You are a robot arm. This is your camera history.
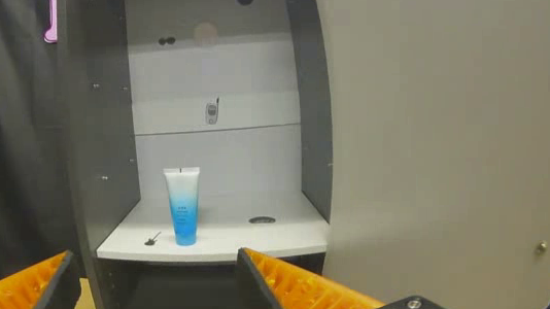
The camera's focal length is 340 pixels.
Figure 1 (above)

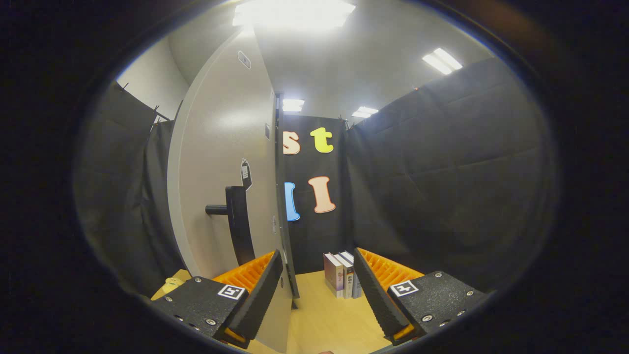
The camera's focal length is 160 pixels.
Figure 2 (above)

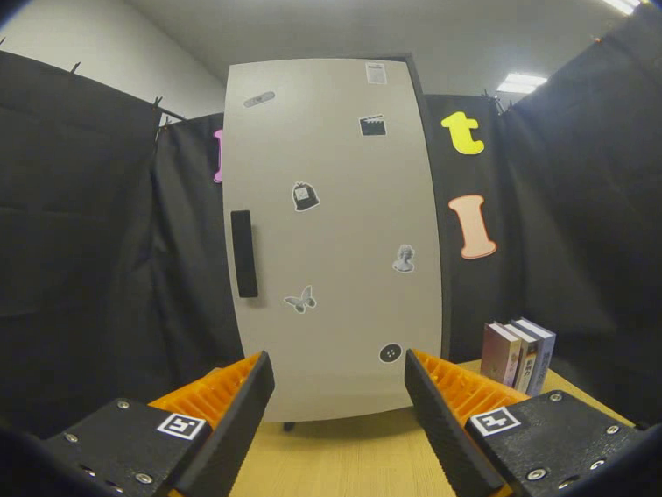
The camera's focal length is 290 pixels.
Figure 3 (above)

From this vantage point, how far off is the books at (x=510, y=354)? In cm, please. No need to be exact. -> ~51 centimeters
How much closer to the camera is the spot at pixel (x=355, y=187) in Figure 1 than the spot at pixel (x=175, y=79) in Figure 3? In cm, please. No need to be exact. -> 124 centimeters
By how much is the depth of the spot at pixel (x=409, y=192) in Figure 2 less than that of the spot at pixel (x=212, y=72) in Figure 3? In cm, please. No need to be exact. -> 135 centimeters
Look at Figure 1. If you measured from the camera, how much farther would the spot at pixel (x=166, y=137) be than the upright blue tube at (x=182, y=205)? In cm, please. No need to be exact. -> ~20 centimeters
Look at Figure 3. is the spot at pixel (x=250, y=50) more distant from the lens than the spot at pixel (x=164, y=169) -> yes
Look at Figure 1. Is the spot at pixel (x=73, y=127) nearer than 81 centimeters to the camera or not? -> yes
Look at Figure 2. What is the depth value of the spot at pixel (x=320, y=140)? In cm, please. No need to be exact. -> ~122 centimeters
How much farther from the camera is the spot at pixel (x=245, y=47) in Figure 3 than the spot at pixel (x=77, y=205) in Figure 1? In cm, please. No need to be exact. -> 149 centimeters
